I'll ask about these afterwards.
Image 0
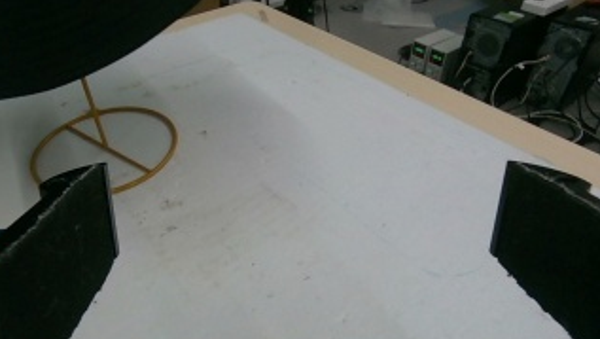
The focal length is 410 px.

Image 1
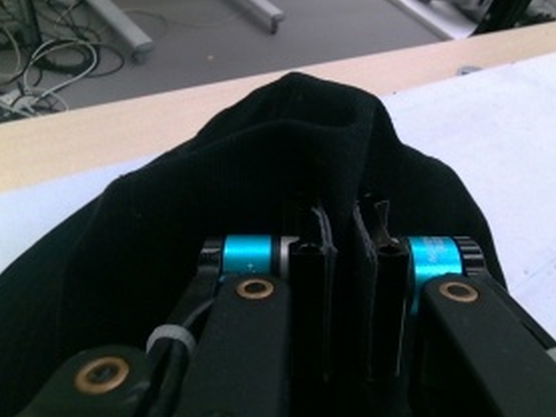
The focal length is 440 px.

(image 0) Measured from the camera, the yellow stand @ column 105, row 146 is 44 centimetres away.
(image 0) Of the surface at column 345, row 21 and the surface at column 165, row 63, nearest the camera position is the surface at column 165, row 63.
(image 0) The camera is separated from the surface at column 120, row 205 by 38 centimetres.
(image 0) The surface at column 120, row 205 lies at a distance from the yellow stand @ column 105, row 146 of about 10 centimetres.
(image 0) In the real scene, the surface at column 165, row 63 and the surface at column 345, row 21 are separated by 218 centimetres, point to point.
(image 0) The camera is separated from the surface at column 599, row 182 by 44 centimetres.
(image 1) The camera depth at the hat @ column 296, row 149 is 10 centimetres.
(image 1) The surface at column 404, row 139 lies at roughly 38 centimetres from the camera.
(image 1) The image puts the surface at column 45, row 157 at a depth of 32 centimetres.
